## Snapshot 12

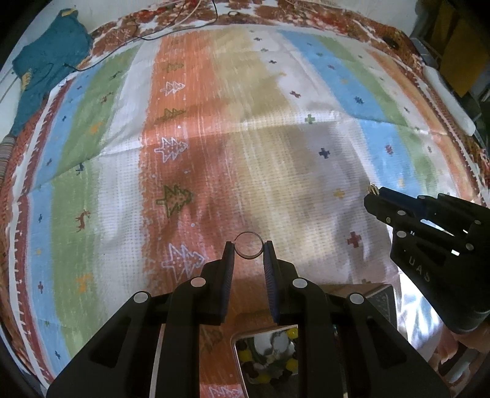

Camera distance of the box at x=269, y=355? 14.3 cm
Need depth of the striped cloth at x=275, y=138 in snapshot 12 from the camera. 22.9 cm
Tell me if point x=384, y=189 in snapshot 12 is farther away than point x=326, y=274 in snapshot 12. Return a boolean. false
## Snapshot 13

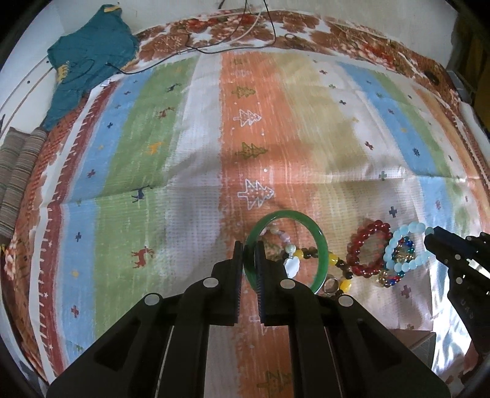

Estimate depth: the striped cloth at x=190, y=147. 24.8 cm
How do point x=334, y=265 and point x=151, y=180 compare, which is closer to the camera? point x=334, y=265
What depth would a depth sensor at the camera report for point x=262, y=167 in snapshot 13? 23.2 cm
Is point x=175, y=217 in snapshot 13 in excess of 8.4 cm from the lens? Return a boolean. true
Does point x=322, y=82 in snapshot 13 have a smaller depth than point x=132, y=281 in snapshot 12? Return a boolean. false
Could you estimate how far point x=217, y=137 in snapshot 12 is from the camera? 22.5 cm
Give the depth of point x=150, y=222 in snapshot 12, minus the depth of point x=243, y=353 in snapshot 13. 3.9 cm
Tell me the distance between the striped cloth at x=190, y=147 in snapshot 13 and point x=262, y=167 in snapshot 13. 10.6 cm
